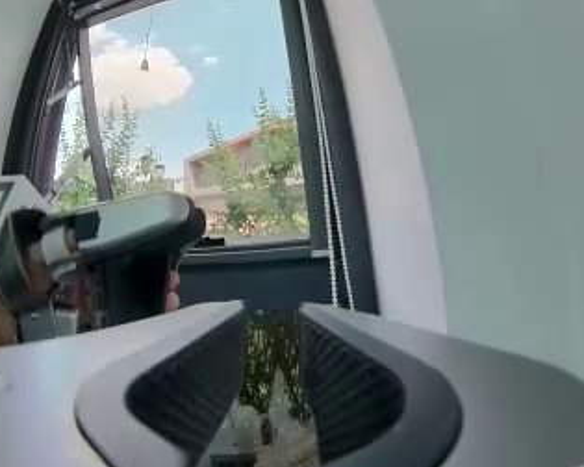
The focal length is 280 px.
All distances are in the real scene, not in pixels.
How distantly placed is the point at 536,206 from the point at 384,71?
0.481 feet

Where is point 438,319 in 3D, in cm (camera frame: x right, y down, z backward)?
(9.2, 5.7, -17.0)

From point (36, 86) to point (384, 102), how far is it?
80.7 centimetres

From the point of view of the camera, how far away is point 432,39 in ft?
0.534

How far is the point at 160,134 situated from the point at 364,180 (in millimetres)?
591

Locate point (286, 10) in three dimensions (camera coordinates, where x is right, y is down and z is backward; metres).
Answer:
(-0.006, -0.436, -0.438)

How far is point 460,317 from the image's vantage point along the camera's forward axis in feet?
0.520

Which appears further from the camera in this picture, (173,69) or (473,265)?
(173,69)

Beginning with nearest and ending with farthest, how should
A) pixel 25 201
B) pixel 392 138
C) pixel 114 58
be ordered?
pixel 25 201, pixel 392 138, pixel 114 58

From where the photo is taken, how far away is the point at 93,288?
189 mm

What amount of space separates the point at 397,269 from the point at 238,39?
681mm

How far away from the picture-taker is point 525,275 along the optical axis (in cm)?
15.5

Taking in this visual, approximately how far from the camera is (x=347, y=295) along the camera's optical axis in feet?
1.369

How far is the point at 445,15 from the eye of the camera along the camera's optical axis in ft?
0.532

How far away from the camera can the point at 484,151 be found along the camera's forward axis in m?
0.159

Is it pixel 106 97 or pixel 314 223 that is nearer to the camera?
pixel 314 223

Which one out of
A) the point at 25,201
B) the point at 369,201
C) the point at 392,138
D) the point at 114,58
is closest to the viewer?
the point at 25,201

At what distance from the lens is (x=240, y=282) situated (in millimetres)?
449

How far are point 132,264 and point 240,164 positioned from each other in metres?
0.530

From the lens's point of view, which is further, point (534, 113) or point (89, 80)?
point (89, 80)

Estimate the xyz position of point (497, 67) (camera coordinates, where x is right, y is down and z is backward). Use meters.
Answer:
(0.157, -0.115, -0.158)

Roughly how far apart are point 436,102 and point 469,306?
0.431 ft

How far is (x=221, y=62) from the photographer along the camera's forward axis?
623mm
